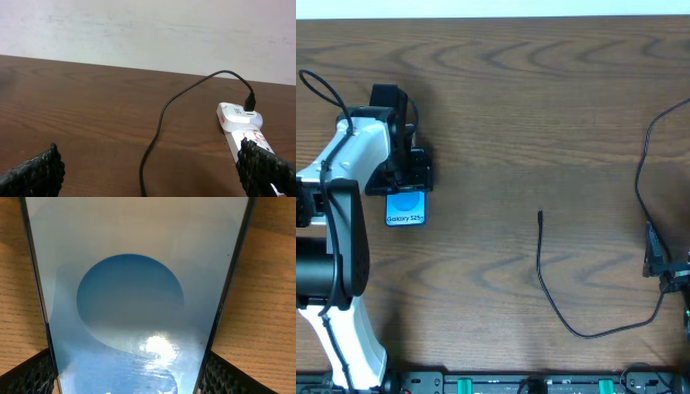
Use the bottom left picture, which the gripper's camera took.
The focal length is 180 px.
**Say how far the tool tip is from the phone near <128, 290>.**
4.4 cm

